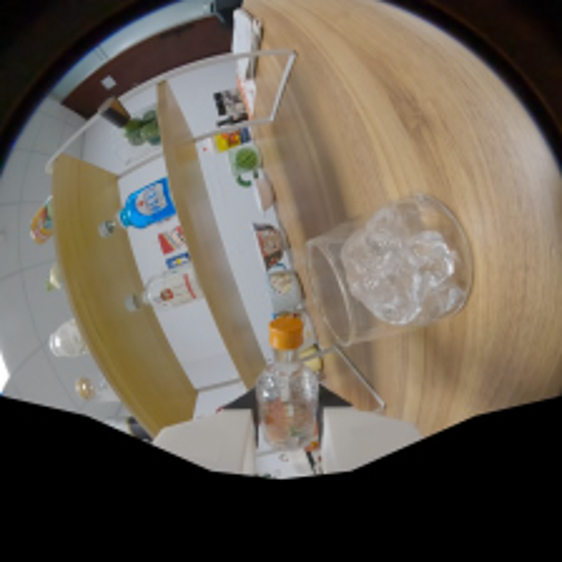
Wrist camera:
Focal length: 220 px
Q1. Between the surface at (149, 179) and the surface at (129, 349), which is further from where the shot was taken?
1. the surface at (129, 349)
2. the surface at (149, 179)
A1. 2

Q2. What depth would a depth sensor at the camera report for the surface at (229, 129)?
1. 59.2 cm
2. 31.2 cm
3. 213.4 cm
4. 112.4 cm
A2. 2

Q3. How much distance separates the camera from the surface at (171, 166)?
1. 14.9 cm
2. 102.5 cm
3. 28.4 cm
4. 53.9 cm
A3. 1

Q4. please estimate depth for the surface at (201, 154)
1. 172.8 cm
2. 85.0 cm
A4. 1

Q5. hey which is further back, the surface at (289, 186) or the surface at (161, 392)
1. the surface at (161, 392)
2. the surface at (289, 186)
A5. 2

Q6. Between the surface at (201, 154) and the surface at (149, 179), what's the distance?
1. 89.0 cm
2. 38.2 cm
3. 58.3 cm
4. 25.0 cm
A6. 3

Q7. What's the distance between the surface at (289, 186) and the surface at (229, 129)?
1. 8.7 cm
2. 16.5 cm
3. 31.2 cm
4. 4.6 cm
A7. 2

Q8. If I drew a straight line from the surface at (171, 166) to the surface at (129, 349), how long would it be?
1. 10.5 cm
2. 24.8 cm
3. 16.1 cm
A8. 2

